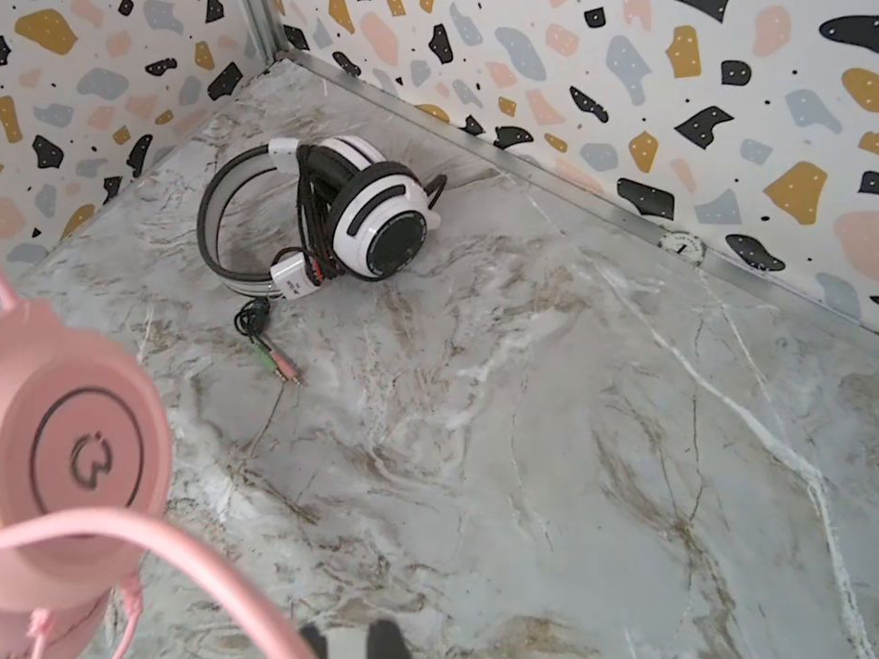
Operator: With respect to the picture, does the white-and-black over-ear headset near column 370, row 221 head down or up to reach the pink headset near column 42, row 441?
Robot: Down
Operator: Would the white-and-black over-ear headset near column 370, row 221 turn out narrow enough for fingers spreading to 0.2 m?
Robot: Yes
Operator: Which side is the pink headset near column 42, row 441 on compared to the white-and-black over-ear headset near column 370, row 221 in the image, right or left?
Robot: Left
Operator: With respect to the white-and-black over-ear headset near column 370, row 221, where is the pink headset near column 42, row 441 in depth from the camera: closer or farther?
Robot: Closer
